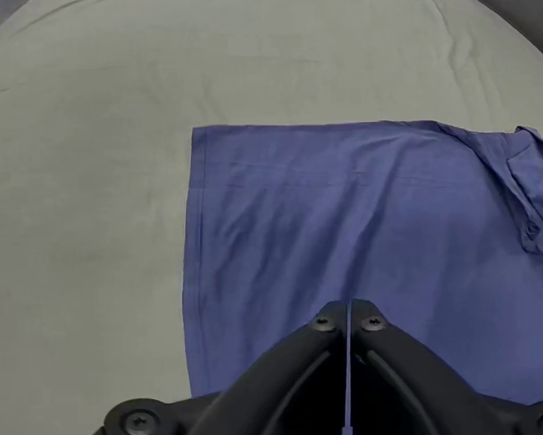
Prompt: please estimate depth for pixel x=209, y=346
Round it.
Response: 24cm.

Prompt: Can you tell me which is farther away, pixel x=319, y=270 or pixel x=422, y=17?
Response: Pixel x=422, y=17.

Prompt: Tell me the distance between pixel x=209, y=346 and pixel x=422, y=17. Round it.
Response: 89cm.

